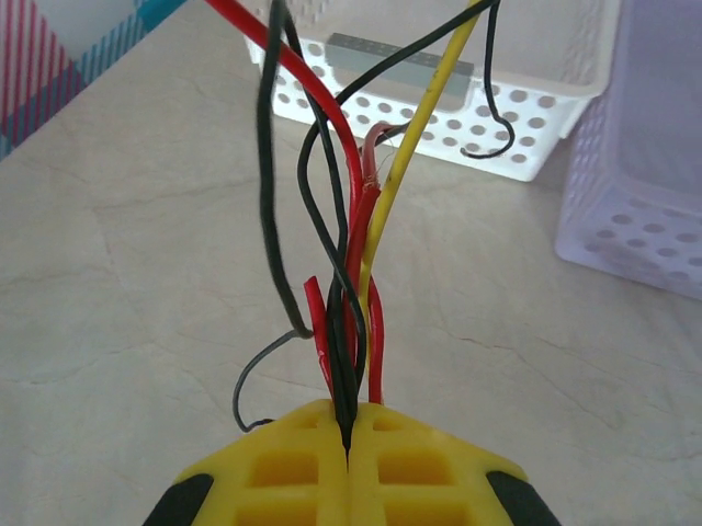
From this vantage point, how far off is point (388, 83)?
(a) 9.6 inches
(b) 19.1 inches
(a) 9.6 inches

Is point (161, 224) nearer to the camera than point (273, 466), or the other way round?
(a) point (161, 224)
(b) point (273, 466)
(b) point (273, 466)

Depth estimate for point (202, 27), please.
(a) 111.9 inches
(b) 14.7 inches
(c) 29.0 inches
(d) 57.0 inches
(b) 14.7 inches

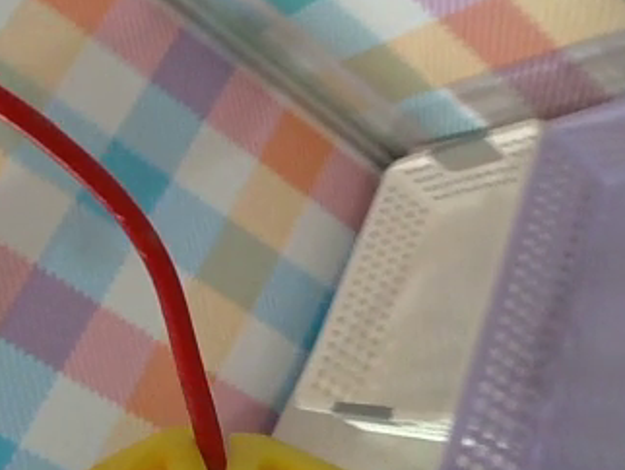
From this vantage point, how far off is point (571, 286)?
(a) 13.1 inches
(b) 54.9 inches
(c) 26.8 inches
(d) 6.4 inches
(c) 26.8 inches

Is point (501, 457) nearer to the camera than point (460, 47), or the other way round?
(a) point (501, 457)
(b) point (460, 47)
(a) point (501, 457)

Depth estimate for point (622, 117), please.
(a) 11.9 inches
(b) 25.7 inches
(b) 25.7 inches

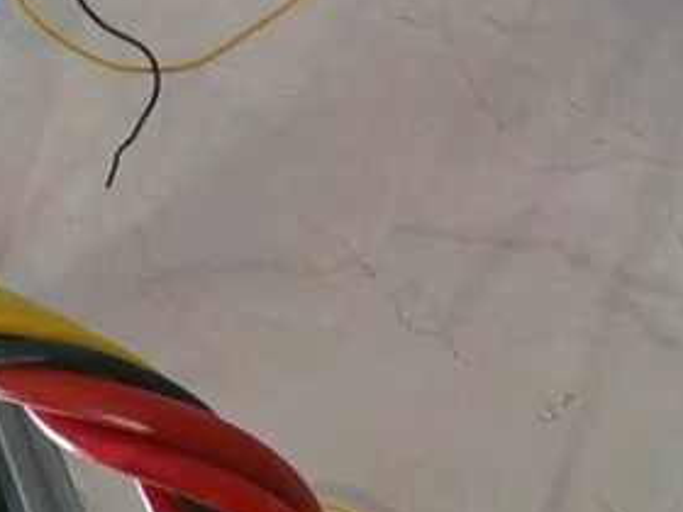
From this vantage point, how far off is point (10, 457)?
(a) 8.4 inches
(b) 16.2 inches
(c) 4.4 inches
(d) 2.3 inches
(b) 16.2 inches

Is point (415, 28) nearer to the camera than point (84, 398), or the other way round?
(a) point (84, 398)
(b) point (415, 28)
(a) point (84, 398)

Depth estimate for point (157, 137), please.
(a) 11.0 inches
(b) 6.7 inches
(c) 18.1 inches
(c) 18.1 inches

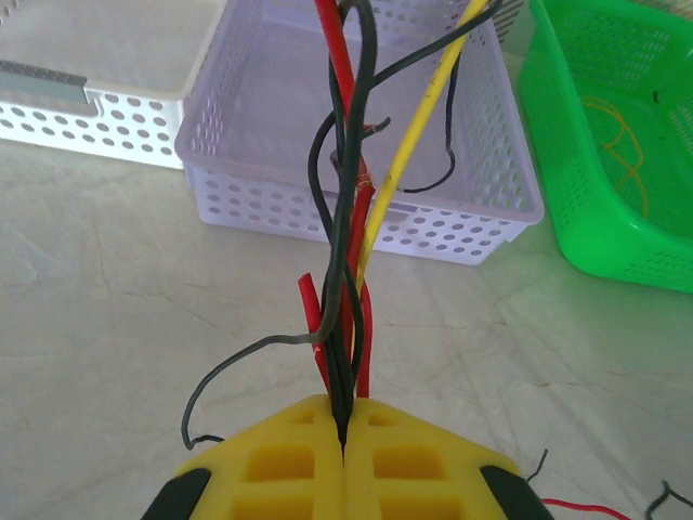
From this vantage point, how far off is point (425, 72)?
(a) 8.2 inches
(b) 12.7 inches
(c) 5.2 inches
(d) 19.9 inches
(d) 19.9 inches

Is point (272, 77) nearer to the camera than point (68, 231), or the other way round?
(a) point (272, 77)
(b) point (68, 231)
(b) point (68, 231)

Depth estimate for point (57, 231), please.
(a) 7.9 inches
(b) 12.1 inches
(b) 12.1 inches

